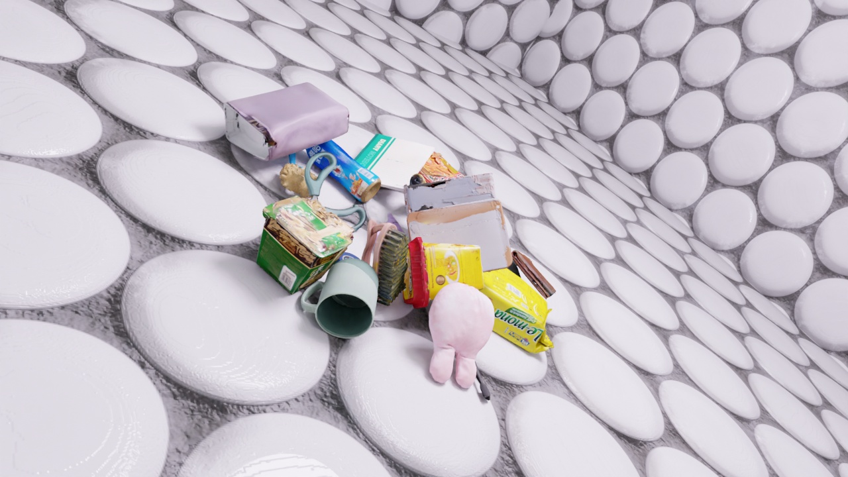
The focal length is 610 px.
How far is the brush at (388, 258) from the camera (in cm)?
97.6
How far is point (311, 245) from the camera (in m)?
0.87
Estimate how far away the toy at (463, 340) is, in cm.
95.9
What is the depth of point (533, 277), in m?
1.29
